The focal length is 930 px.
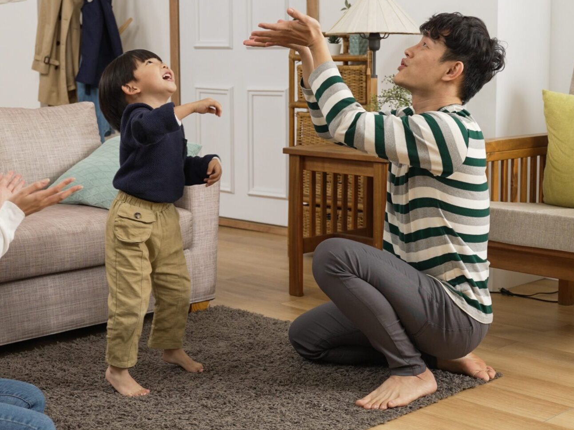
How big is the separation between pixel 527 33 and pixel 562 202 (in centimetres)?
88

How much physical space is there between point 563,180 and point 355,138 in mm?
1311

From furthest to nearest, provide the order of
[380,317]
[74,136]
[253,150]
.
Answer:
[253,150] > [74,136] > [380,317]

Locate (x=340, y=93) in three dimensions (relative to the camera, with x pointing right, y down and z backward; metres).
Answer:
(0.14, -0.31, -2.39)

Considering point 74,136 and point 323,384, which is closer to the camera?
point 323,384

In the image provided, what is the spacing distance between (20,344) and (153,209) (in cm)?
85

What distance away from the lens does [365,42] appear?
429 centimetres

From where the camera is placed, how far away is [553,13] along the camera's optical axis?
4055 millimetres

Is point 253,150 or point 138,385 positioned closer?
point 138,385

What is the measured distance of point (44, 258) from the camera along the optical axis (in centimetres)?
292

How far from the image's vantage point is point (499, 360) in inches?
116

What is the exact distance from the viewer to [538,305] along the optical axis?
12.1 ft

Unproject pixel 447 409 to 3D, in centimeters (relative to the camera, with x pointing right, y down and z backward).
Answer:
(42, 51, -249)

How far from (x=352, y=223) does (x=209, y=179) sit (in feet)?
4.86

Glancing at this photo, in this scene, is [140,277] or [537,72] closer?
[140,277]

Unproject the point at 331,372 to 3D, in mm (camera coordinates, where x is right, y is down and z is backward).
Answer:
(128, 461, -2733)

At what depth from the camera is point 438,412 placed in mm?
2463

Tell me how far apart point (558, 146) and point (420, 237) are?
114cm

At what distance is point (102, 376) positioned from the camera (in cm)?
268

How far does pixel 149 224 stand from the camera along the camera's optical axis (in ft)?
8.29

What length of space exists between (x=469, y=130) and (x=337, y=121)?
360mm

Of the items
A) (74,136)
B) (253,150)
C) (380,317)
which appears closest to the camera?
(380,317)

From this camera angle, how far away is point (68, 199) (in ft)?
11.2
